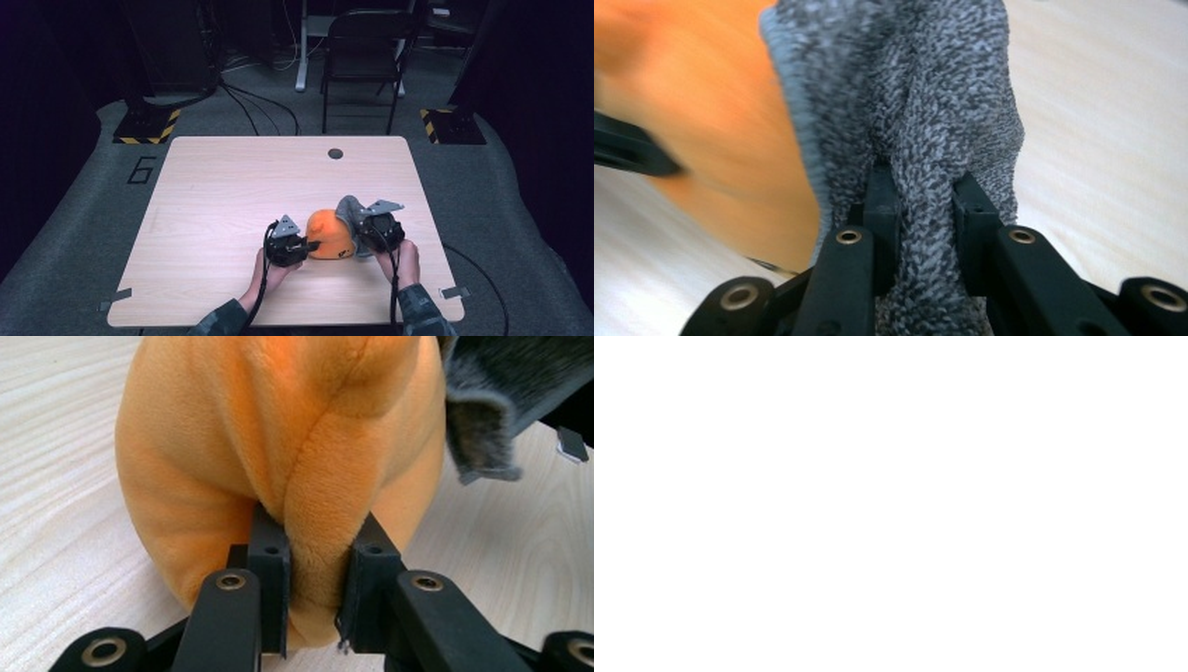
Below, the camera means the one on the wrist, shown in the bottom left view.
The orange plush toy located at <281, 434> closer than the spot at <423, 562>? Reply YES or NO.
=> YES
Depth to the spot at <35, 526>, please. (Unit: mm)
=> 151 millimetres
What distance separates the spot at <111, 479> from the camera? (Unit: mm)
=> 179 millimetres
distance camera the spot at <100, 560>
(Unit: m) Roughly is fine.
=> 0.15 metres
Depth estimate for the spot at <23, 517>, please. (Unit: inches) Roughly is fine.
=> 6 inches
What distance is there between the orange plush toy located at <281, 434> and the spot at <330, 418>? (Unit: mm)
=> 10 millimetres
